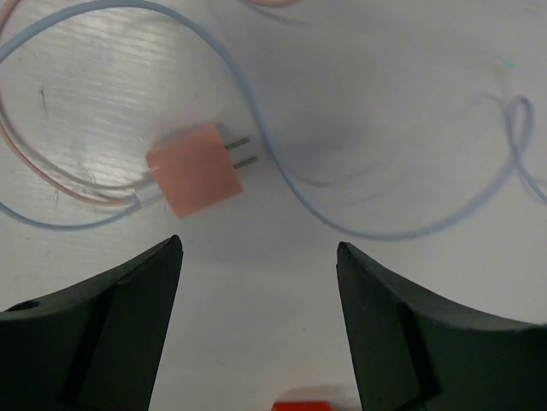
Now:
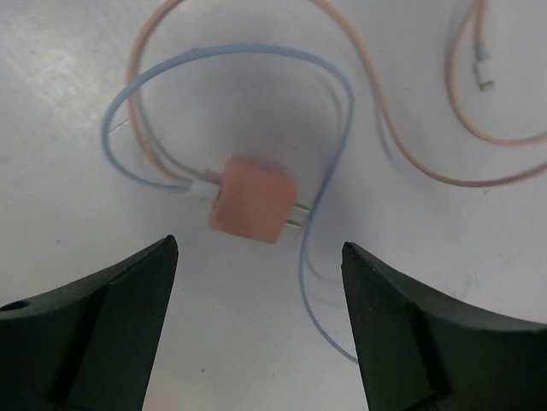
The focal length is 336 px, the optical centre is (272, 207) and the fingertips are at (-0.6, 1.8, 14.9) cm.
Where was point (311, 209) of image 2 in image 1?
[256, 134]
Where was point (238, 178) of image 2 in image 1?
[164, 163]
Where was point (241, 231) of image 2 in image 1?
[204, 203]
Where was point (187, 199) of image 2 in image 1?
[146, 209]
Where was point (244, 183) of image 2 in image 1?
[172, 164]
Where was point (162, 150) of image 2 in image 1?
[102, 186]
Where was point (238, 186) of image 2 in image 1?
[169, 169]
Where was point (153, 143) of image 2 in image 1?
[90, 187]
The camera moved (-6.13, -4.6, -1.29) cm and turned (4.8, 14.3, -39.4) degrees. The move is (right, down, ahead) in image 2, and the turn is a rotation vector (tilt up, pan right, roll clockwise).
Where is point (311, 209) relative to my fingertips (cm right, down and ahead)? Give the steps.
In image 1: (256, 134)
Lens distortion: small
Corrected for the turn = (256, 134) rotated by (-4.8, -14.3, 39.4) degrees = (219, 138)
Parallax in x = 219 - 311 = -92 px
Pixels from centre = 219 - 272 = -53 px
Depth = (focal length * move right - pixels from centre * move ahead) / parallax = (336 * (-6.13) - (-53) * (-1.29)) / (-92) = (-2059.68 - 68.37) / (-92) = -2128.05 / (-92) = 23.1 cm
Right of the camera = (x - centre x) * depth / focal length = (311 - 272) * 23.1 / 336 = 2.7 cm
Down from the camera = (y - centre y) * depth / focal length = (209 - 207) * 23.1 / 336 = 0.1 cm
Offset = (right, down, depth) - fingertips = (2.7, 0.1, 23.1) - (-0.6, 1.8, 14.9) = (3.3, -1.7, 8.2) cm
Between the fingers? no
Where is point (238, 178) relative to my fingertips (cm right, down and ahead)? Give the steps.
In image 1: (164, 163)
Lens distortion: small
Corrected for the turn = (164, 163) rotated by (-4.8, -14.3, 39.4) degrees = (121, 94)
Parallax in x = 121 - 238 = -117 px
Pixels from centre = 121 - 272 = -151 px
Depth = (focal length * move right - pixels from centre * move ahead) / parallax = (336 * (-6.13) - (-151) * (-1.29)) / (-117) = (-2059.68 - 194.79) / (-117) = -2254.47 / (-117) = 19.3 cm
Right of the camera = (x - centre x) * depth / focal length = (238 - 272) * 19.3 / 336 = -2.0 cm
Down from the camera = (y - centre y) * depth / focal length = (178 - 207) * 19.3 / 336 = -1.7 cm
Offset = (right, down, depth) - fingertips = (-2.0, -1.7, 19.3) - (-0.6, 1.8, 14.9) = (-1.4, -3.5, 4.4) cm
Between the fingers? no
